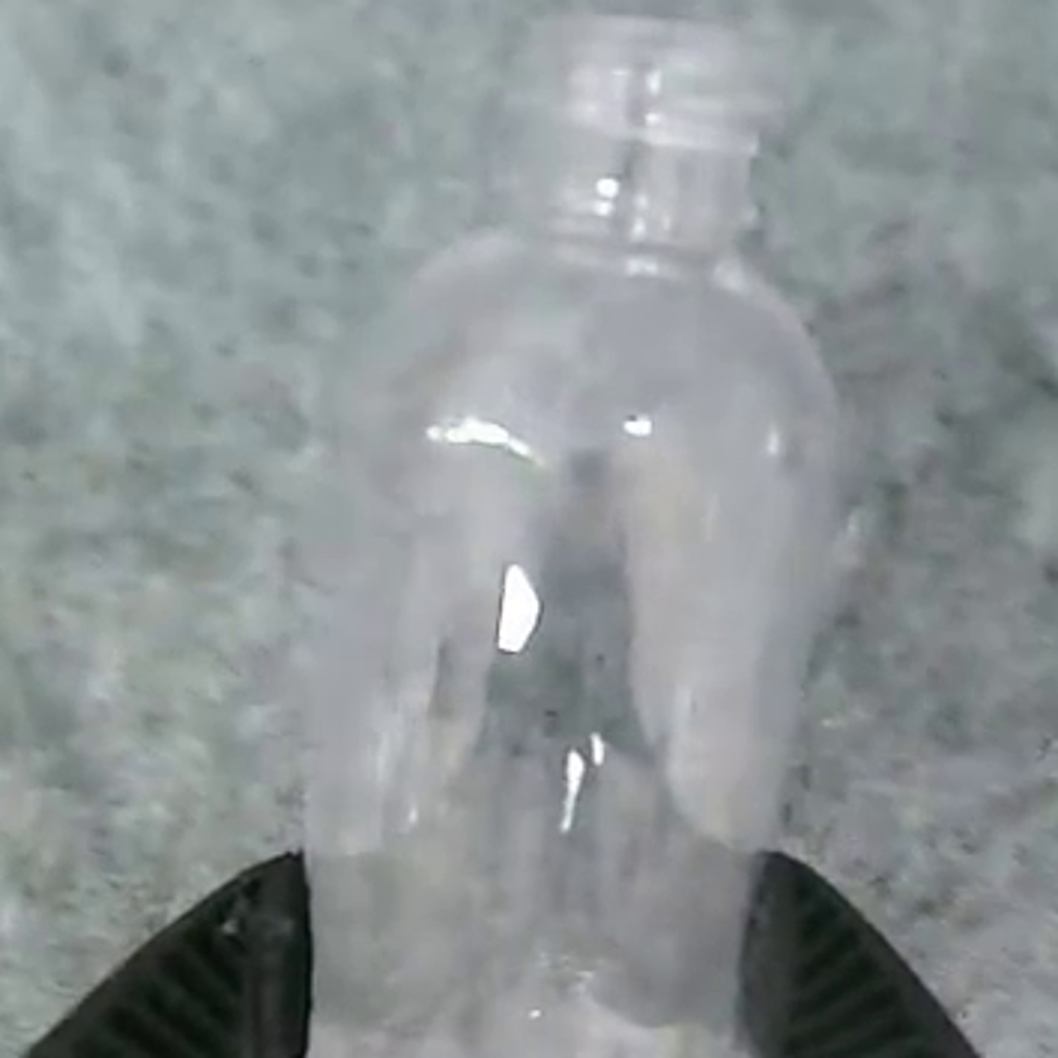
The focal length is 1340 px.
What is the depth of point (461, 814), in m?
0.130
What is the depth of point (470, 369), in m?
0.118
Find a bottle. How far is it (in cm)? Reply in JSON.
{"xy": [578, 536], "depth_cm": 12.1}
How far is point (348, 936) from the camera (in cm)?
13.4
